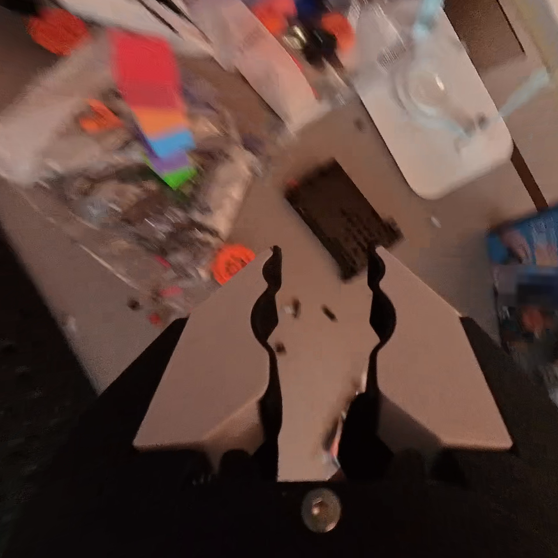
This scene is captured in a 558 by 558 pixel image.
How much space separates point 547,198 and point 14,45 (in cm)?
56.7

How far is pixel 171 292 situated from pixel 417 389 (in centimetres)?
26.0

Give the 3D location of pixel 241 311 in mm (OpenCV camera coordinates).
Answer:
(-10, 9, 96)

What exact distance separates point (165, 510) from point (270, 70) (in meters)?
0.340

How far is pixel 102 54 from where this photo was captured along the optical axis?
0.969 feet

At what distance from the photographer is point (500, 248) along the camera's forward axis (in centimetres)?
33.5

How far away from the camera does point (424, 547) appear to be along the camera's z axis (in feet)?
0.141

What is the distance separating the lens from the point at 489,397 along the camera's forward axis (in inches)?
2.56

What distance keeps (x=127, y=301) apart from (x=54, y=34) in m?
0.230

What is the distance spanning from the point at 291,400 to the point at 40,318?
206mm

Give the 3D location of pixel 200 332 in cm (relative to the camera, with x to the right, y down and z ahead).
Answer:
(-2.0, 1.4, 9.1)

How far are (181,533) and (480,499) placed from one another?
44 millimetres

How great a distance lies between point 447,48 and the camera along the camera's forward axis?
0.376m

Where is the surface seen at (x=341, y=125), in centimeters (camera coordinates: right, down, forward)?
(6.8, -16.4, 34.7)

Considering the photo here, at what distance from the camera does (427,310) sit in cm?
9.1

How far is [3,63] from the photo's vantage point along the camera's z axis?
1.005 ft

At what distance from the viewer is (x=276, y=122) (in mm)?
312

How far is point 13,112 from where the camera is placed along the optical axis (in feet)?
0.891
